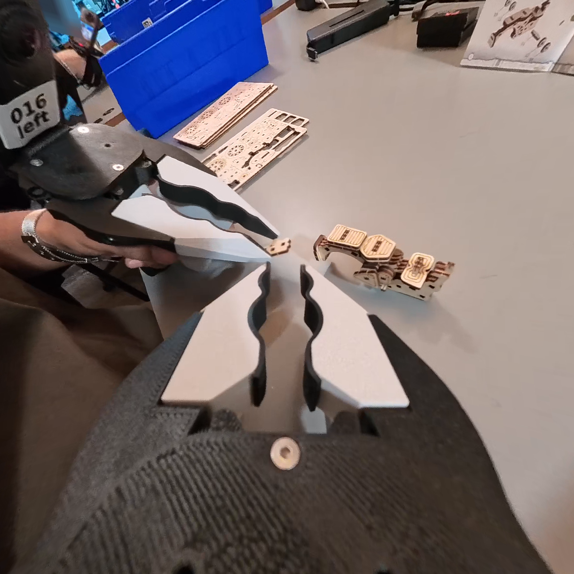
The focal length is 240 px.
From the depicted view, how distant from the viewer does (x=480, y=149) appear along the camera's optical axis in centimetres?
20.9

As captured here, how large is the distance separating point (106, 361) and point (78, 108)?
102.9cm

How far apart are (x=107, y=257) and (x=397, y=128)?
32.6cm

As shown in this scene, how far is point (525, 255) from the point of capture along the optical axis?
15.6 centimetres

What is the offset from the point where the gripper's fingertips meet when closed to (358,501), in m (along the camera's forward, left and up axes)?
(-0.109, -0.013, -0.053)

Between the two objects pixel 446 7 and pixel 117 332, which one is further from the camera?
pixel 446 7

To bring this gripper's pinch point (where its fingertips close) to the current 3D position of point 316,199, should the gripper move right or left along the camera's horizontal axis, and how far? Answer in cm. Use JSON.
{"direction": "right", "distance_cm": 2.9}

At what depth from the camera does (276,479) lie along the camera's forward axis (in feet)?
0.152

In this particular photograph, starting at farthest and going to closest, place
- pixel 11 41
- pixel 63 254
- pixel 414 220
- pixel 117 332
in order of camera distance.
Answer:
pixel 117 332 → pixel 63 254 → pixel 414 220 → pixel 11 41

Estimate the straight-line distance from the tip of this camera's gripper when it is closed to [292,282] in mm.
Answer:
51

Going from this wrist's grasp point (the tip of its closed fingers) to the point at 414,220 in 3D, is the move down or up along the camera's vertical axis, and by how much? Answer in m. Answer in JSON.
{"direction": "up", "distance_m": 0.039}

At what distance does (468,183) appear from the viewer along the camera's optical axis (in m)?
0.197

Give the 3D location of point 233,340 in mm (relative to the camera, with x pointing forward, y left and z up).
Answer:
(82, 18, -18)

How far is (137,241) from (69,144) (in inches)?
3.22

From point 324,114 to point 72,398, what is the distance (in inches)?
15.33

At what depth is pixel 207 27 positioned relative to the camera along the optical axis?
0.383 m

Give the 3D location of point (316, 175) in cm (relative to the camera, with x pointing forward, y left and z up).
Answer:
(26.1, -3.2, 12.0)

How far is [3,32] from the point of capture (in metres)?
0.102

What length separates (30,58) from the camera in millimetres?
118

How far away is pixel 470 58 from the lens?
0.870ft

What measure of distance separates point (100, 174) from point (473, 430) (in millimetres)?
217

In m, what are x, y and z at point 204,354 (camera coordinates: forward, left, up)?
(0.076, 0.026, -0.021)

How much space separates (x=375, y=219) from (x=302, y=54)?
1.418 ft

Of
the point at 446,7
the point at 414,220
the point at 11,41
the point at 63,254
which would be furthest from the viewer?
the point at 446,7

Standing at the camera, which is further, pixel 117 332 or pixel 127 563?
pixel 117 332

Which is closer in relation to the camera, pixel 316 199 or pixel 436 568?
pixel 436 568

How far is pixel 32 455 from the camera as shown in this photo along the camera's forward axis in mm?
135
